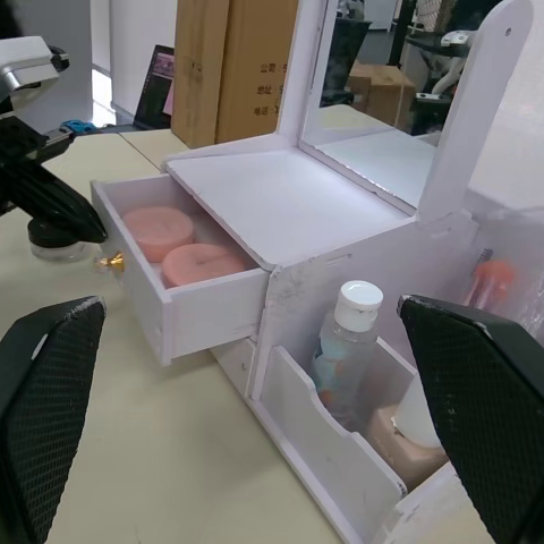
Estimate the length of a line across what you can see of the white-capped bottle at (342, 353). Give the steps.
Real size ≈ 3.0 cm
Opposite edges: (316, 350), (369, 357)
Size in the image = √((369 − 316)² + (357 − 350)²) = 53 px
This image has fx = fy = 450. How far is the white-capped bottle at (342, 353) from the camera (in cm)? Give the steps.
Distance from the camera = focal length × real size ÷ size in the image = 450 × 3.0 ÷ 53 = 25.5 cm
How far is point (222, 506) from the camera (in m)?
0.251
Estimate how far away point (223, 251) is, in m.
0.299
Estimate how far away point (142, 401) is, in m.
0.303
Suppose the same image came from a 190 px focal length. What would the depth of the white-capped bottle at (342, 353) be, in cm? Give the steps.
Distance from the camera = focal length × real size ÷ size in the image = 190 × 3.0 ÷ 53 = 10.8 cm
